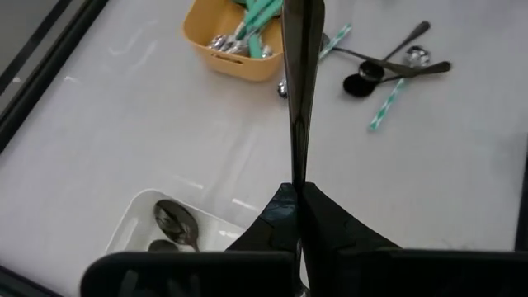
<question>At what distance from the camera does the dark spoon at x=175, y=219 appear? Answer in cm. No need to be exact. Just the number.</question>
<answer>33</answer>
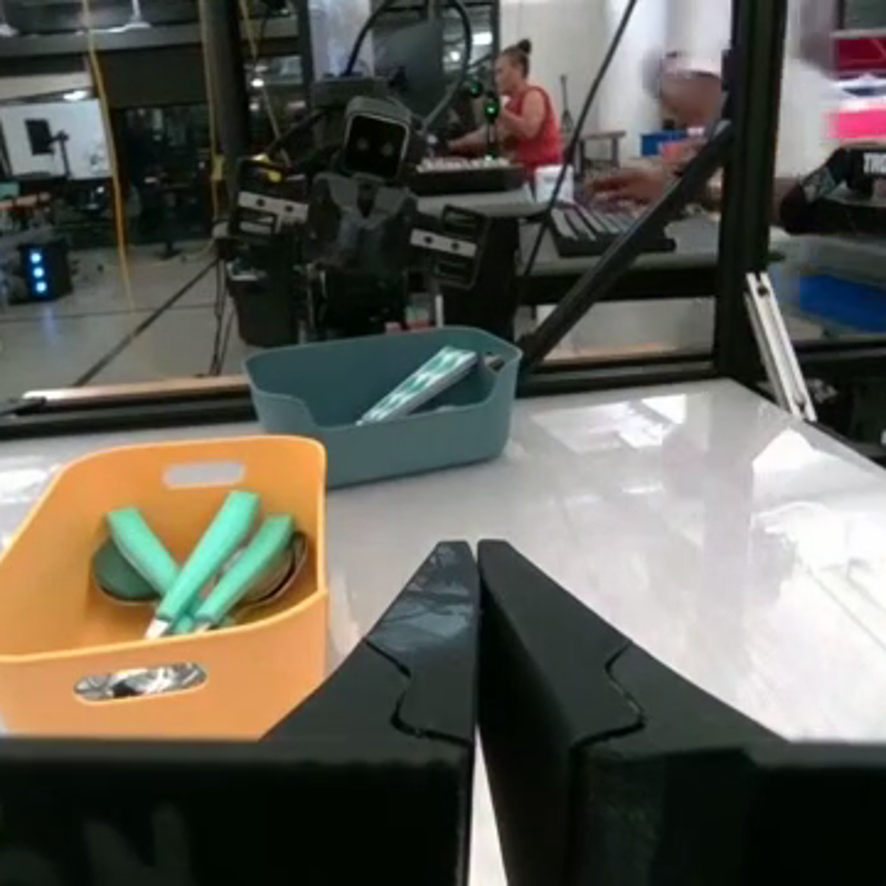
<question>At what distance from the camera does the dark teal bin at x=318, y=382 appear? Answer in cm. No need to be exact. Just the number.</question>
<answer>69</answer>
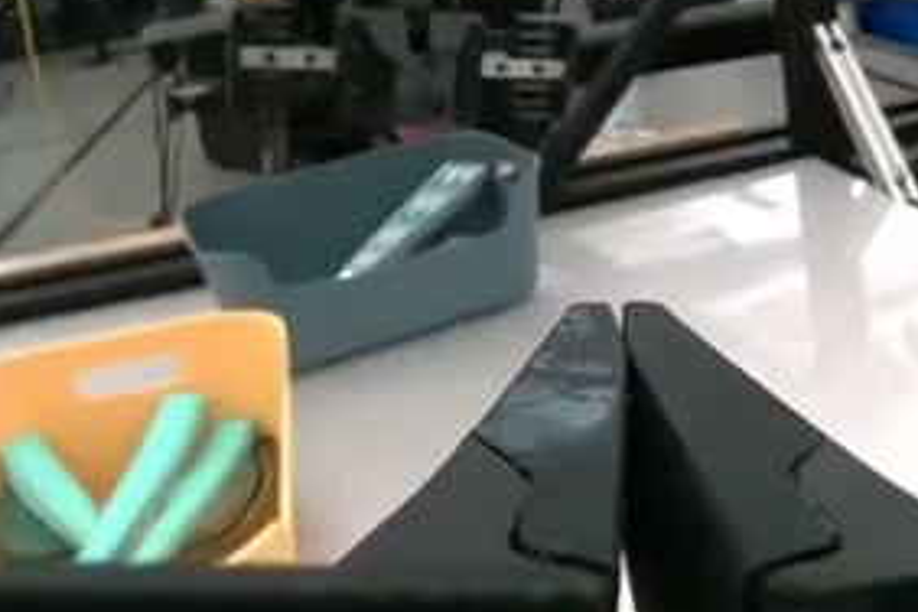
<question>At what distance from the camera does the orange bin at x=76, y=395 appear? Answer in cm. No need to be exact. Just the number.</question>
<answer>46</answer>
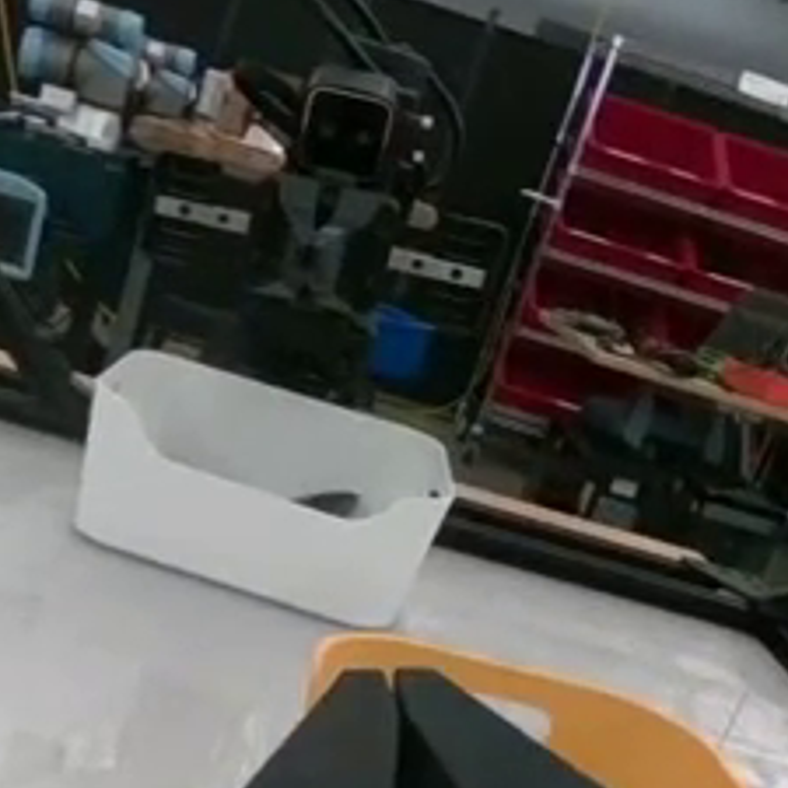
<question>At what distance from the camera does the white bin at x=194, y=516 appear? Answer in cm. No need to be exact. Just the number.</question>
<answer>58</answer>
